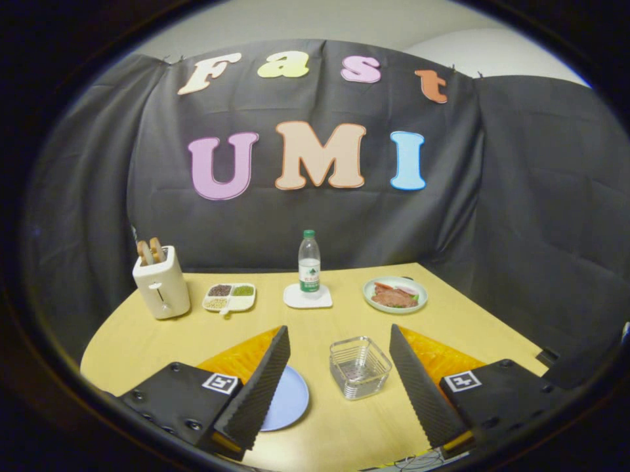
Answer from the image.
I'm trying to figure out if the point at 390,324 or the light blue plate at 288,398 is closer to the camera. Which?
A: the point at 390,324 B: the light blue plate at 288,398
B
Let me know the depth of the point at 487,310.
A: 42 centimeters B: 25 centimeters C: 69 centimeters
C
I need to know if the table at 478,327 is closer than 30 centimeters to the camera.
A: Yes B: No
B
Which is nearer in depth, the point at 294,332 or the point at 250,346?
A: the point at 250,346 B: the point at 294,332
A
